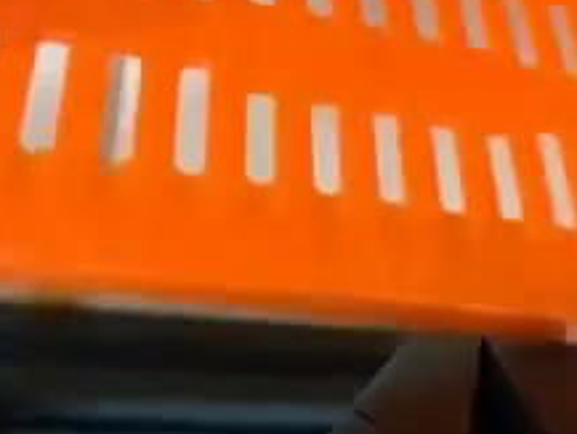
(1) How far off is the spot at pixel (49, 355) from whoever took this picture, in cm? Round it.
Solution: I'd say 17 cm.
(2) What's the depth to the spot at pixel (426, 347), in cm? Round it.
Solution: The spot at pixel (426, 347) sits about 9 cm away.
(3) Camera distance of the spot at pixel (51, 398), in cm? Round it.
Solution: Maybe 17 cm.
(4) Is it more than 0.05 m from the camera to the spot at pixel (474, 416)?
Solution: Yes.
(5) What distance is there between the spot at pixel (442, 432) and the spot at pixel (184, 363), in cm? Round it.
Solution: 11 cm
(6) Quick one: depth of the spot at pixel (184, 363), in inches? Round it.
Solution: I'd say 7 in.
